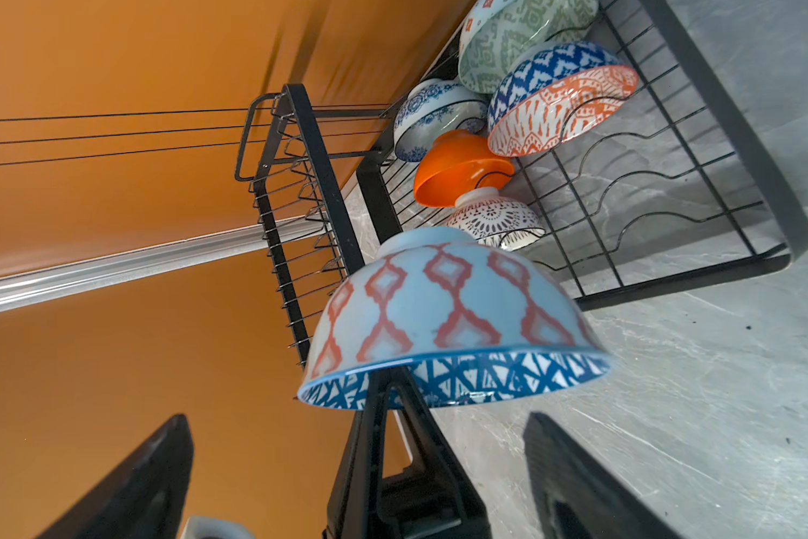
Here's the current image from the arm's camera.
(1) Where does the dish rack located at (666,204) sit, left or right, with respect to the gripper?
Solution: Right
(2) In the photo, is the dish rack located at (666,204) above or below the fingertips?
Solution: Above
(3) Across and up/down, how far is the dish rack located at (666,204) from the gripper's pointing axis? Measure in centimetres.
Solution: 27.0 cm to the right and 3.8 cm down
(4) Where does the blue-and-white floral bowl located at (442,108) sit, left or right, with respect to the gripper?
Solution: Right
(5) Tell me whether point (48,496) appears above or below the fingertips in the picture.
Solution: Below
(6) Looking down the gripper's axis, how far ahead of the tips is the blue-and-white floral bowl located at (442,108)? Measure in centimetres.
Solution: 32.5 cm
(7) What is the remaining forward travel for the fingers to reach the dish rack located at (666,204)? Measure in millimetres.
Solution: 223 mm
